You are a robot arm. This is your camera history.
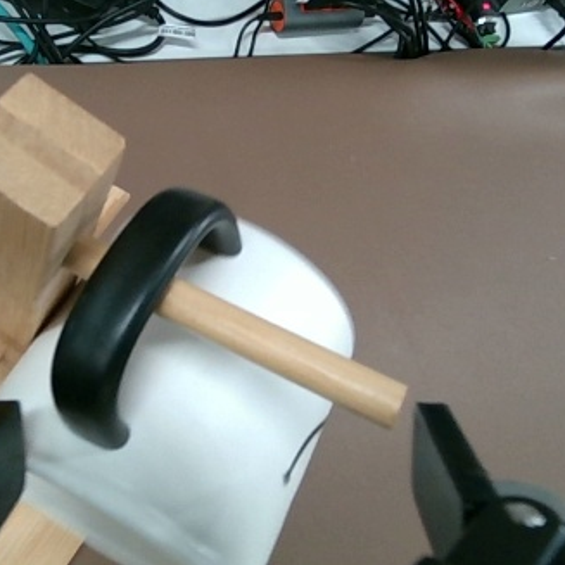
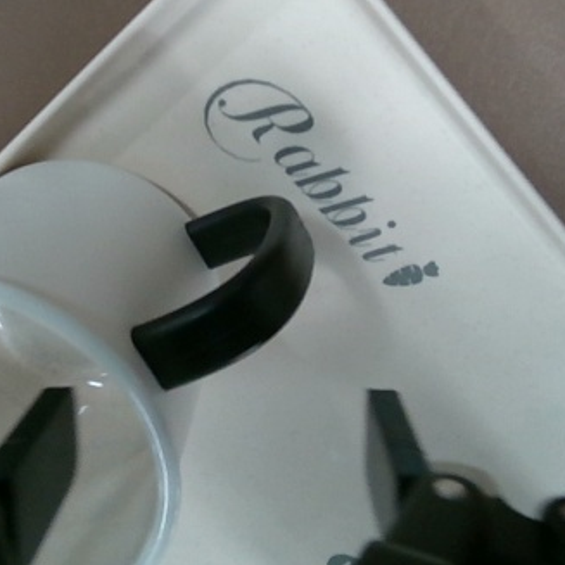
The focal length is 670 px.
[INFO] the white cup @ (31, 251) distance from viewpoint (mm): 145
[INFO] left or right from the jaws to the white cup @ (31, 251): left
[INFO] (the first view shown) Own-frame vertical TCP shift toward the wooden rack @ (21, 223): up
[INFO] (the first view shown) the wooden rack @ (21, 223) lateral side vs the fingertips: left
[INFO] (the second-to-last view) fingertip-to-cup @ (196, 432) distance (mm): 8
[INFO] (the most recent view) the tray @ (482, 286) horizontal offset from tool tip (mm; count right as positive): +79
